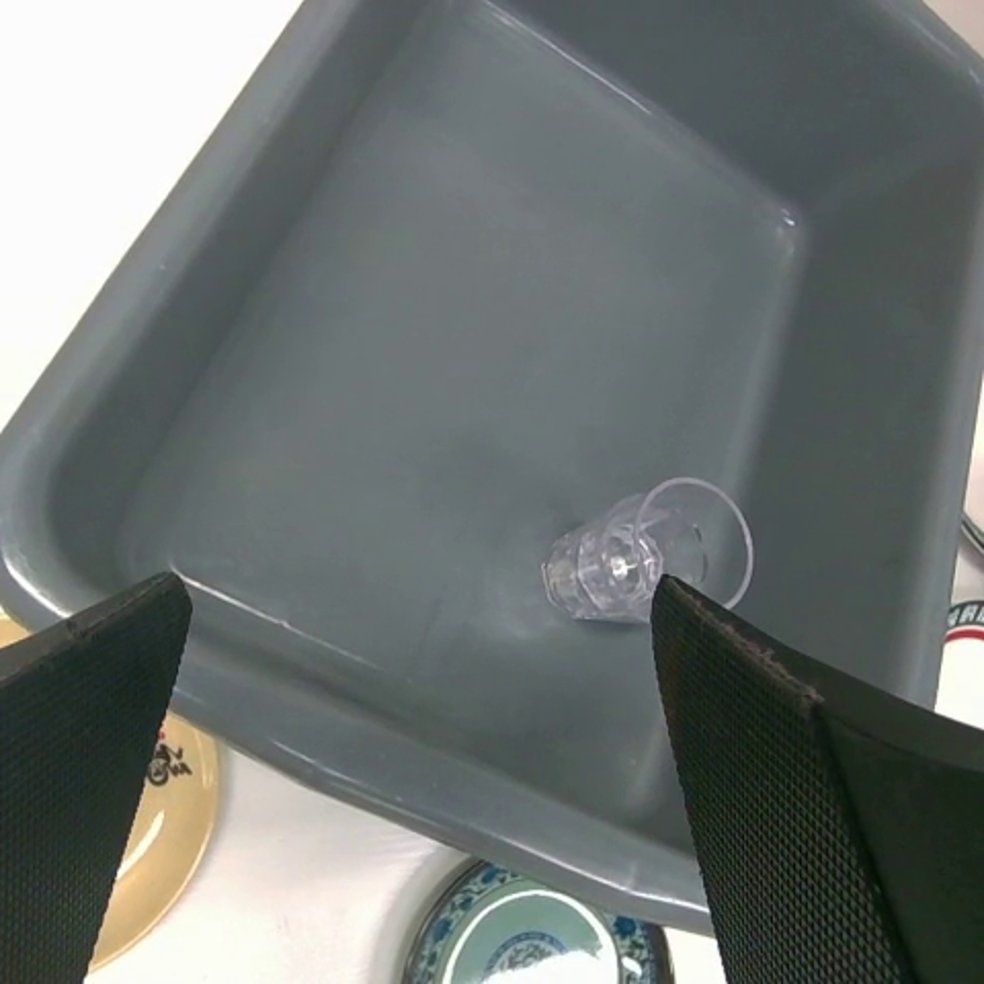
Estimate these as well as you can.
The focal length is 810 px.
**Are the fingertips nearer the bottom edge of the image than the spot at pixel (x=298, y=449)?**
yes

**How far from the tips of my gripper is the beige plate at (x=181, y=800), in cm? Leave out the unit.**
26.2

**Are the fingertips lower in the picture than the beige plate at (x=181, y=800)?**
no

